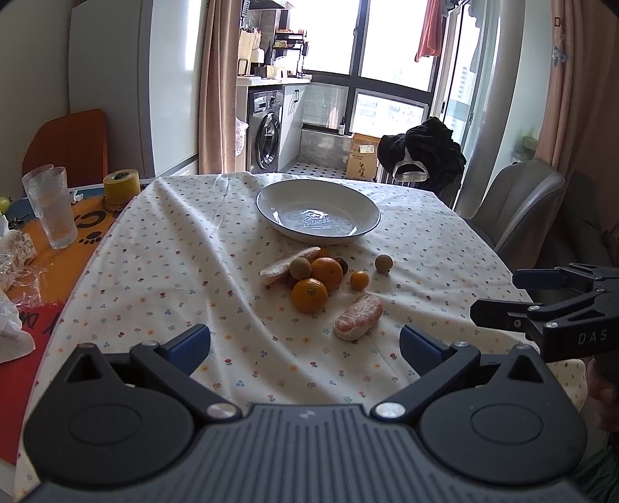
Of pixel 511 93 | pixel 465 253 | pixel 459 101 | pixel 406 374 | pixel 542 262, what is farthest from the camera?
pixel 459 101

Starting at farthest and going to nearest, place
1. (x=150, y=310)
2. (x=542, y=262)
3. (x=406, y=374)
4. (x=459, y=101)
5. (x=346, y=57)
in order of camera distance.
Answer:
1. (x=346, y=57)
2. (x=459, y=101)
3. (x=542, y=262)
4. (x=150, y=310)
5. (x=406, y=374)

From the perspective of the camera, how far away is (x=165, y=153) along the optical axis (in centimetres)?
99.6

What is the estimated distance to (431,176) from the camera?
4.114ft

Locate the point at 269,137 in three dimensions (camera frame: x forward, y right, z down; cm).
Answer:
(195.0, -26.7, -87.8)

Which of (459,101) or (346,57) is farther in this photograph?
(346,57)

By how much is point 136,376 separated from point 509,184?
1.493 metres

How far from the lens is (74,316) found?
259mm

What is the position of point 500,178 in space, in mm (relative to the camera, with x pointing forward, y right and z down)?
(1142, 956, -394)

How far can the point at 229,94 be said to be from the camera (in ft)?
3.947

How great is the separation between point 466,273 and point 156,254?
1.599 feet

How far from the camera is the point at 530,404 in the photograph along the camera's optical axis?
0.159 feet

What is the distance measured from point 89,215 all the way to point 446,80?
2.854m

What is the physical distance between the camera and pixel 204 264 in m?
0.367

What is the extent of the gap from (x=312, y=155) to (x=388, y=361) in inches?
115.45

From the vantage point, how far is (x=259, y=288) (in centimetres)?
35.3

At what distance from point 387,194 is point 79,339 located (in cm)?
65.2

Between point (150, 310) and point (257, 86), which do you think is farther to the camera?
point (257, 86)

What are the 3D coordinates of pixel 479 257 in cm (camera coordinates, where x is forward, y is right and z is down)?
(47.1, 32.7, -0.1)

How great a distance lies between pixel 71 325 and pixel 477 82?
6.489 feet

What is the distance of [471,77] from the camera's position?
1662 millimetres

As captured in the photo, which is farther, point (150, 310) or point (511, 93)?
point (511, 93)

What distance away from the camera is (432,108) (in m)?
2.342
